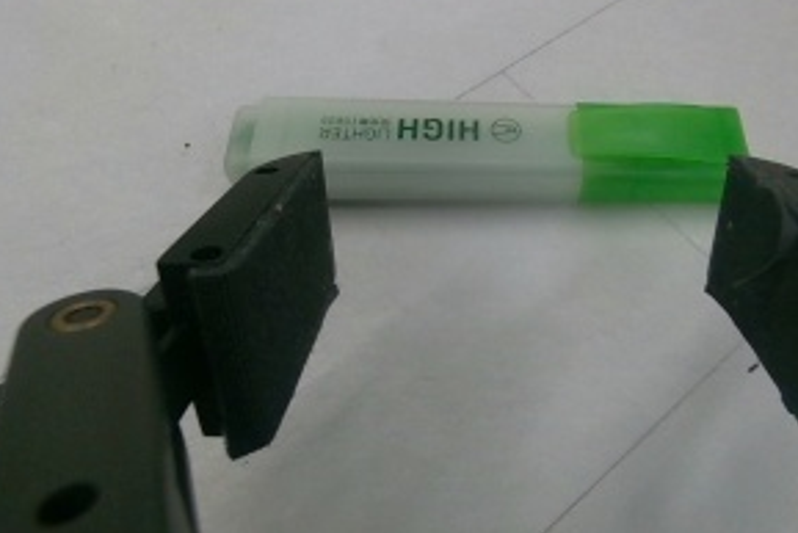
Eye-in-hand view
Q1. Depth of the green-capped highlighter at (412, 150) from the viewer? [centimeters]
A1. 13.7 centimeters from the camera.

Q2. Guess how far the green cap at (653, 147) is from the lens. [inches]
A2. The depth is 5.4 inches.

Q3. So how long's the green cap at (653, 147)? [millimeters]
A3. Estimated 41 millimeters.

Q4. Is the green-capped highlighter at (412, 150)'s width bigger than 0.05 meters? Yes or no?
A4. no

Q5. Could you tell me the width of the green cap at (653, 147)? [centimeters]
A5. I'd estimate 2.3 centimeters.

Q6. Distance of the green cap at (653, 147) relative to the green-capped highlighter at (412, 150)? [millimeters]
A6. ~55 millimeters

